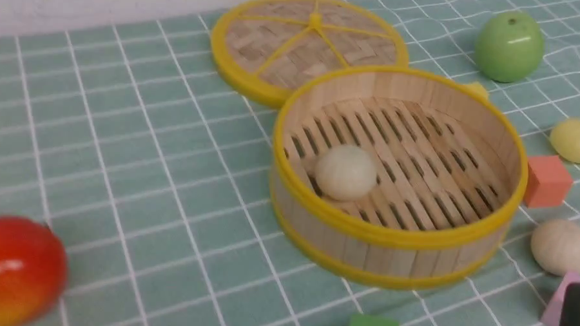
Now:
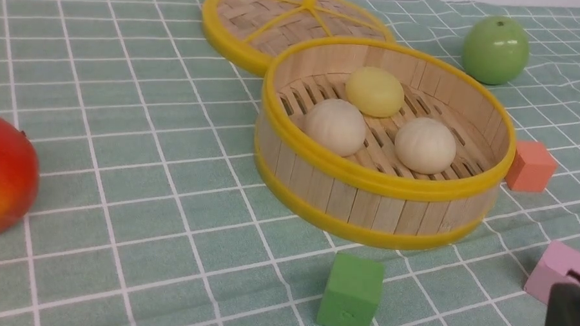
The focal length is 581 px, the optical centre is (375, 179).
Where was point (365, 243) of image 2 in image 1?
[382, 286]
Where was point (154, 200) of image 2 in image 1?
[179, 263]
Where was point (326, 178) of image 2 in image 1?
[337, 233]
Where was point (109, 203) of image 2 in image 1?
[136, 272]
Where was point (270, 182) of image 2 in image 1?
[287, 231]
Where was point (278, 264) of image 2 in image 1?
[299, 320]
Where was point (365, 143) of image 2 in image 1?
[377, 180]
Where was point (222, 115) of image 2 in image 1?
[238, 159]
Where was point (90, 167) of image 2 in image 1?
[116, 235]
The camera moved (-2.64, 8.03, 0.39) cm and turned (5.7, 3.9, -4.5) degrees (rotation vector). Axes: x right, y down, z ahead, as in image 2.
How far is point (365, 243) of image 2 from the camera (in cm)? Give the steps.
In image 1: (382, 286)
Lens distortion: small
Without the rotation = (382, 286) rotated by (-5.7, -3.9, 4.5) degrees = (331, 346)
Disparity in y = 346 - 243 = 103 px
Pixels from centre = 346 - 179 = 167 px
Depth = (focal length · move down - pixels from centre · move ahead) / disparity = (581 · 8.03 - 167 · 0.39) / 103 = (4665.43 - 65.13) / 103 = 4600.3 / 103 = 44.7 cm
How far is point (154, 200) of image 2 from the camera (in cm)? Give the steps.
In image 1: (179, 263)
Lens distortion: small
Without the rotation = (179, 263) rotated by (-5.7, -3.9, 4.5) degrees = (121, 308)
Disparity in y = 308 - 200 = 108 px
Pixels from centre = 308 - 179 = 129 px
Depth = (focal length · move down - pixels from centre · move ahead) / disparity = (581 · 8.03 - 129 · 0.39) / 108 = (4665.43 - 50.31) / 108 = 4615.12 / 108 = 42.7 cm
